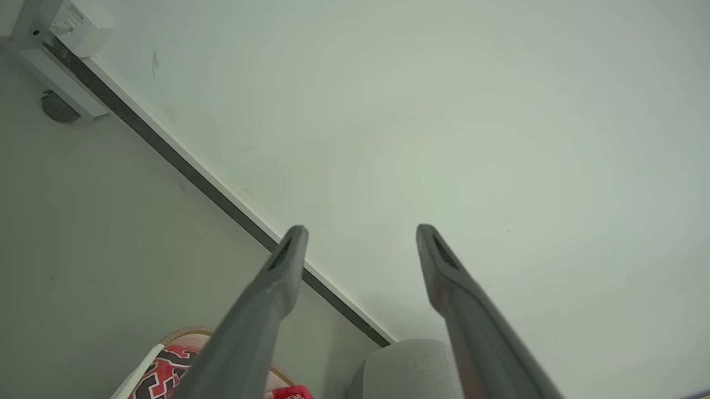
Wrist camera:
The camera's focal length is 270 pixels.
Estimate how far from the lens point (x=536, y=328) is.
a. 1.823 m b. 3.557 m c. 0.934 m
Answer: c
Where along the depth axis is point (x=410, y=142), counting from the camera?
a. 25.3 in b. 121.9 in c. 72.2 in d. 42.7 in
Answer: a
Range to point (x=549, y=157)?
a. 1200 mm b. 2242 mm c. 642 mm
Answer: c
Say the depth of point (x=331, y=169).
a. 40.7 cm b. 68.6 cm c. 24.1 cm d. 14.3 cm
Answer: b
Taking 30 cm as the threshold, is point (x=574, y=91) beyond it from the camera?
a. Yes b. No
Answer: a
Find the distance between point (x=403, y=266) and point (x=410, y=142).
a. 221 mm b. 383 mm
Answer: b
